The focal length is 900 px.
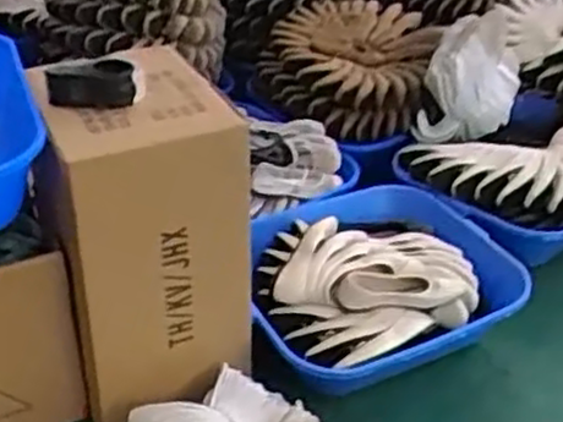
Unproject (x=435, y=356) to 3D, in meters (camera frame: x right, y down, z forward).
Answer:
(0.304, 0.288, 1.783)

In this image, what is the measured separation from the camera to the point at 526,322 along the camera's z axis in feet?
6.159

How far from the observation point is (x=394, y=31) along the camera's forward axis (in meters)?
2.433

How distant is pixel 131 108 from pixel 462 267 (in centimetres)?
78.8

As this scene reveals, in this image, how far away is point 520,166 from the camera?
82.08 inches

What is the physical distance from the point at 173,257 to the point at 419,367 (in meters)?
0.553

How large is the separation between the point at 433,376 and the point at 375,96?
811 millimetres

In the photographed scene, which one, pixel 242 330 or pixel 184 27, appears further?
pixel 184 27

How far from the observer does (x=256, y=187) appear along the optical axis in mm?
2193

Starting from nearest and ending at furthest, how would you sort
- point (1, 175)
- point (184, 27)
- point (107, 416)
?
1. point (1, 175)
2. point (107, 416)
3. point (184, 27)

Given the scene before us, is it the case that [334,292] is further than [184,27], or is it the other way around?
[184,27]

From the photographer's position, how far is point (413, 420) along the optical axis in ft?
5.622

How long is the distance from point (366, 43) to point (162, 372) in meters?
1.148

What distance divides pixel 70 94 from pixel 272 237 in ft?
2.105

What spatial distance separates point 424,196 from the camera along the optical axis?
2.095m

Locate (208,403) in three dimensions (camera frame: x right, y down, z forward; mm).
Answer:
(-139, 367, 1710)

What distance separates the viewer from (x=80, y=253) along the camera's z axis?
60.80 inches

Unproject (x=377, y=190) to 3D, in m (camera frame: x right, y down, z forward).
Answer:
(0.227, -0.049, 2.132)

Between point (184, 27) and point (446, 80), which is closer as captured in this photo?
point (446, 80)

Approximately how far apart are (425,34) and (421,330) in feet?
3.075

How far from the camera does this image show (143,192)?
1.513 meters

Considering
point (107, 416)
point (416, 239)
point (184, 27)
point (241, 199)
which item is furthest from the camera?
point (184, 27)

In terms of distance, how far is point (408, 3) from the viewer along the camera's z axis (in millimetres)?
2776
